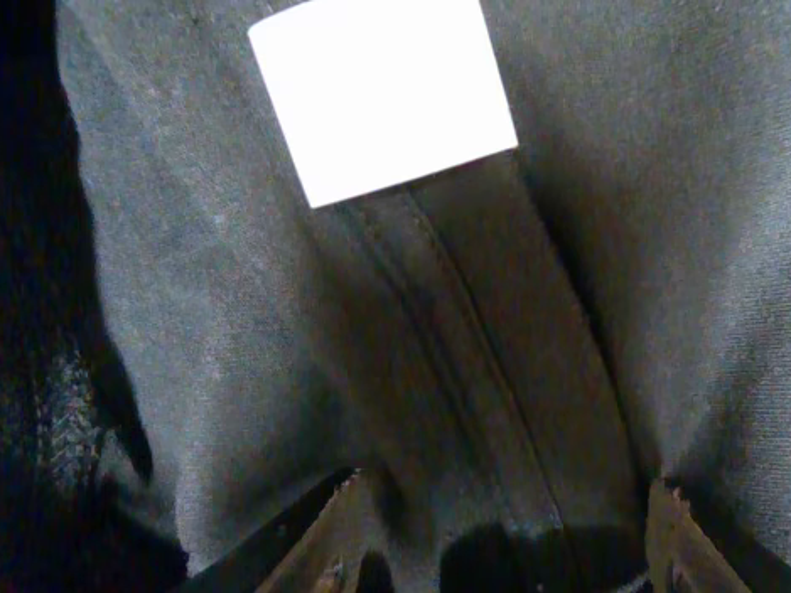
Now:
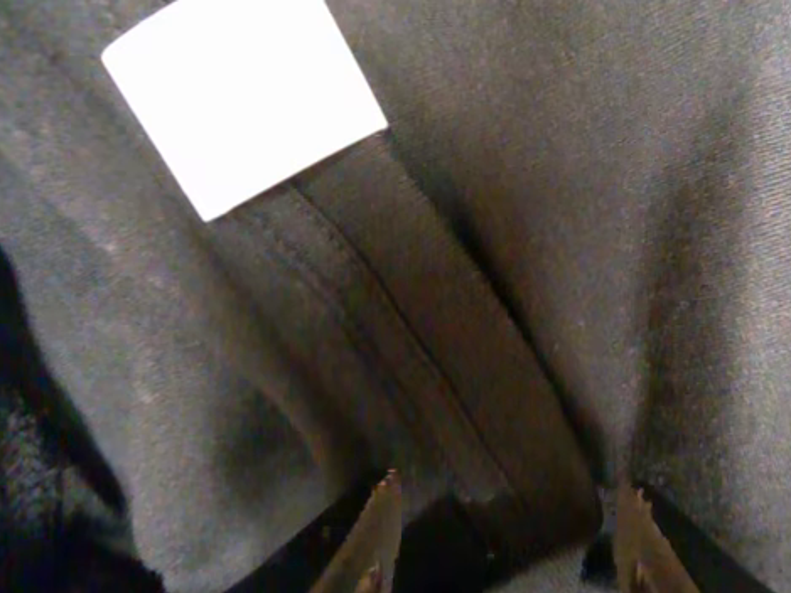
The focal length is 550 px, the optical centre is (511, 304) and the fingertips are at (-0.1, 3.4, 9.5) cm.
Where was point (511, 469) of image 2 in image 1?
[564, 502]
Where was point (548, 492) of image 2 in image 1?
[598, 531]
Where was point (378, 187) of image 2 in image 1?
[495, 205]
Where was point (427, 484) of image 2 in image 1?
[476, 505]
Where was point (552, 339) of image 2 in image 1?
[637, 383]
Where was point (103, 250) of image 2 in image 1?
[210, 221]
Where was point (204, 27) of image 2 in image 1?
[353, 19]
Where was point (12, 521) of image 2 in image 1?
[50, 475]
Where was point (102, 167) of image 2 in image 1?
[223, 138]
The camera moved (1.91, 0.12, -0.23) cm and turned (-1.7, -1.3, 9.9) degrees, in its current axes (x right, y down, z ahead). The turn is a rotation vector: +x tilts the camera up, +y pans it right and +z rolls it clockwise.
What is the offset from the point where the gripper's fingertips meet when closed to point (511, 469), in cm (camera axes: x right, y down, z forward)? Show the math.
In image 1: (564, 502)
Lens distortion: small
Corrected for the turn = (564, 502) rotated by (1.7, 1.3, -9.9) degrees = (608, 471)
Disparity in x = 608 - 511 = 97 px
Pixels from centre = 608 - 511 = 97 px
Depth = (focal length * move right - pixels from centre * move ahead) / disparity = (550 * 1.91 - 97 * (-0.23)) / 97 = (1050.5 - (-22.31)) / 97 = 1072.81 / 97 = 11.1 cm
Right of the camera = (x - centre x) * depth / focal length = (511 - 511) * 11.1 / 550 = 0.0 cm
Down from the camera = (y - centre y) * depth / focal length = (469 - 304) * 11.1 / 550 = 3.3 cm
From the fingertips = (right, down, depth) - fingertips = (0.0, 3.3, 11.1) - (-0.1, 3.4, 9.5) = (0.1, -0.1, 1.6) cm
If I closed now, would that point be between the fingertips? maybe
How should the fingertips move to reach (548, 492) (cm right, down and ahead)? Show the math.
In image 1: (598, 531)
Lens distortion: small
Corrected for the turn = (598, 531) rotated by (1.7, 1.3, -9.9) degrees = (646, 494)
Disparity in x = 646 - 548 = 98 px
Pixels from centre = 646 - 511 = 135 px
Depth = (focal length * move right - pixels from centre * move ahead) / disparity = (550 * 1.91 - 135 * (-0.23)) / 98 = (1050.5 - (-31.05)) / 98 = 1081.55 / 98 = 11.0 cm
Right of the camera = (x - centre x) * depth / focal length = (548 - 511) * 11.0 / 550 = 0.7 cm
Down from the camera = (y - centre y) * depth / focal length = (492 - 304) * 11.0 / 550 = 3.8 cm
From the fingertips = (right, down, depth) - fingertips = (0.7, 3.8, 11.0) - (-0.1, 3.4, 9.5) = (0.8, 0.4, 1.5) cm
If I closed now, would that point be between the fingertips? maybe
